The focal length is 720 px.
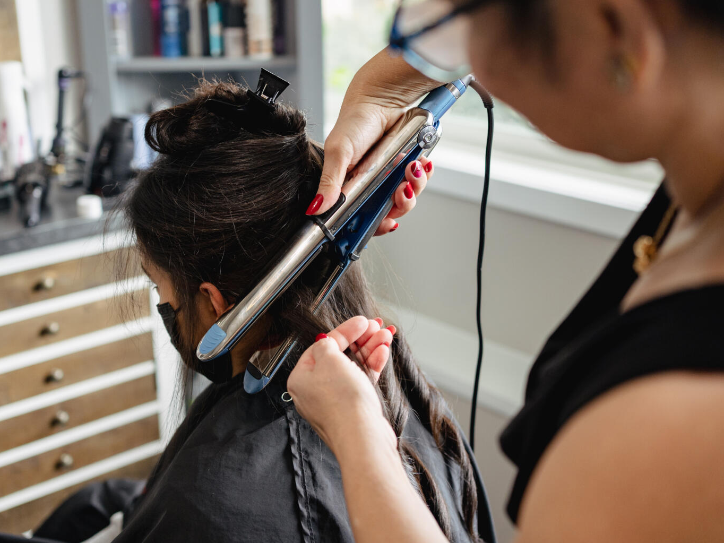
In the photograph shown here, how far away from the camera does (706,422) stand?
0.39m

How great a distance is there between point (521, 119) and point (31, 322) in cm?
150

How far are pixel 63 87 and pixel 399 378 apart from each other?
4.65 ft

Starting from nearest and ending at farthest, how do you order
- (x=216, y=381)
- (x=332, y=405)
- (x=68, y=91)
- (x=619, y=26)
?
1. (x=619, y=26)
2. (x=332, y=405)
3. (x=216, y=381)
4. (x=68, y=91)

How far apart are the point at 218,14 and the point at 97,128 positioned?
1.63ft

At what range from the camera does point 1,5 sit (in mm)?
1975

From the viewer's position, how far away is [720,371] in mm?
401

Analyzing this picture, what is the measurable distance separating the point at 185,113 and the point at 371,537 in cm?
65

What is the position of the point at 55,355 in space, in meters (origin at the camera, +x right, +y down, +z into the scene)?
(-0.78, 0.22, 1.80)

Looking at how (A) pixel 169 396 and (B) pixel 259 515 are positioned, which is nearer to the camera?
(B) pixel 259 515

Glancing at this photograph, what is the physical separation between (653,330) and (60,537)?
4.56 ft

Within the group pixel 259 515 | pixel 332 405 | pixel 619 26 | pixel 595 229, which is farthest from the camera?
pixel 595 229

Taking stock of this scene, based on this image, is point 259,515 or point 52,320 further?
point 52,320

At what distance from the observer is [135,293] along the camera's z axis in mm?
1839

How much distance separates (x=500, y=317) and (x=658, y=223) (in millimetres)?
1334

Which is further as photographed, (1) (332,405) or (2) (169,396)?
(2) (169,396)

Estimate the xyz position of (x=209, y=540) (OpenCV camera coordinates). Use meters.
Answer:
(-0.19, 0.33, 0.88)

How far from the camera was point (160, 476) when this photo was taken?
1.07 m

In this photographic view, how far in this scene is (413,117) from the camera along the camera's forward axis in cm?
92

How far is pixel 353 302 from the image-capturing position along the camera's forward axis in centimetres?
109

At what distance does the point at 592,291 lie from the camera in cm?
69

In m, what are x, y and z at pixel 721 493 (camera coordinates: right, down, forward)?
(0.19, 0.12, 0.39)

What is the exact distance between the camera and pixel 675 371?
41 cm
